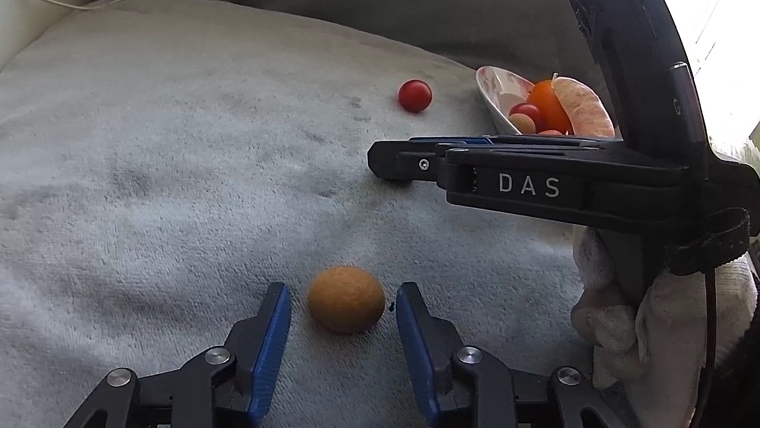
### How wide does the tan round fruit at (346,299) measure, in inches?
1.1 in

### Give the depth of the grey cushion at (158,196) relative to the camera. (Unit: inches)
5.2 in

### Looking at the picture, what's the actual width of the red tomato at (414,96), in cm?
2.5 cm

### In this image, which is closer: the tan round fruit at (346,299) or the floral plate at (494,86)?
the tan round fruit

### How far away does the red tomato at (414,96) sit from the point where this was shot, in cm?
23.5 cm

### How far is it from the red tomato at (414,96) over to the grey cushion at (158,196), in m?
0.184 m

